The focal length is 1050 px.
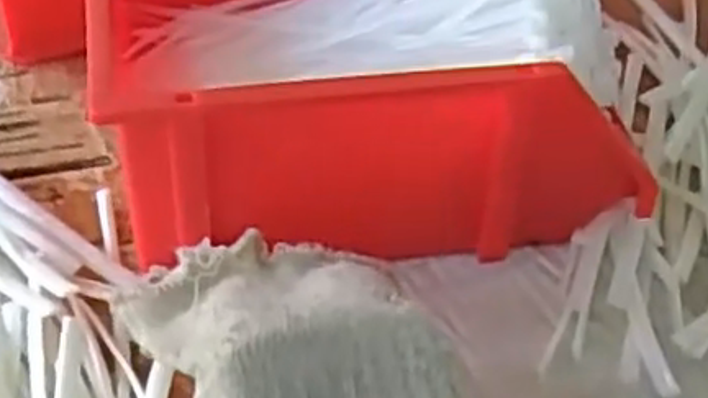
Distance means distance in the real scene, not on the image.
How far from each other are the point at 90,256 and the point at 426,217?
0.155 m

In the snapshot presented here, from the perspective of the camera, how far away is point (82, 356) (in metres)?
0.425

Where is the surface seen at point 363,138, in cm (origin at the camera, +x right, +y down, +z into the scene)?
(0.4, -2.6, 44.1)

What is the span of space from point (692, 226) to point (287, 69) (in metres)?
0.213

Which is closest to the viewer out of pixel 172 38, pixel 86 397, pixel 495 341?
pixel 86 397

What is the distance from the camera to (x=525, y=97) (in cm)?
43.3

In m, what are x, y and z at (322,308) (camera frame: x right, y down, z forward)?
(-0.010, 0.036, 0.340)

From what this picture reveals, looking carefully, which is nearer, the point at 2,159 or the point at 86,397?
the point at 86,397

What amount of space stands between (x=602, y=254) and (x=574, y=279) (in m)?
0.019

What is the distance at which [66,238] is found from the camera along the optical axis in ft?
1.573

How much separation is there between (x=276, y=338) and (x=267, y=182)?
5.13 inches

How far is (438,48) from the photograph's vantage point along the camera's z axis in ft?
1.539

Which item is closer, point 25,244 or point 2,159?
point 25,244

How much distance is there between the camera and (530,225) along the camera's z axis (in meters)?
0.487

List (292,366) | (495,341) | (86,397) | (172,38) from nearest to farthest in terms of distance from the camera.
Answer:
(292,366) < (86,397) < (495,341) < (172,38)

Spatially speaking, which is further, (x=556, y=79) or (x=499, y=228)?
(x=499, y=228)

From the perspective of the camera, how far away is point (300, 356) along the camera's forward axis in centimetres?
31.8

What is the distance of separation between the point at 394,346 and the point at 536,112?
0.516 feet

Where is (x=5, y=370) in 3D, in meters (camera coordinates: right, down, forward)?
(-0.141, 0.070, 0.423)

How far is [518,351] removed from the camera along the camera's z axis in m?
0.462

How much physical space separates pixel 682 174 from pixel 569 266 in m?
0.085

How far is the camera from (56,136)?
1.828 feet

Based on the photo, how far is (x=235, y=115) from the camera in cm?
41.0
